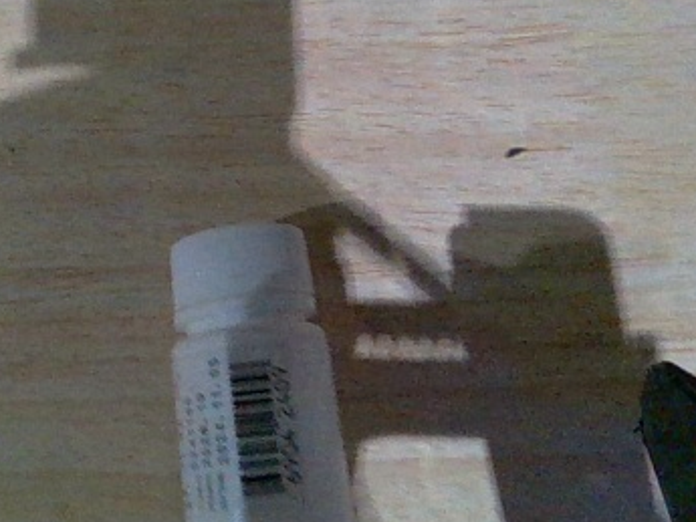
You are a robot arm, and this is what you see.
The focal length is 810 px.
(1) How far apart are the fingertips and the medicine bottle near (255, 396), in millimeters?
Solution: The gap between the jaw tips and the medicine bottle near (255, 396) is about 33 mm.
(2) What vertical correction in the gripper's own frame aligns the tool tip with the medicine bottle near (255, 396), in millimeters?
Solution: The TCP, moving up or down in the tool frame to center on the medicine bottle near (255, 396), needs to go 22 mm down.
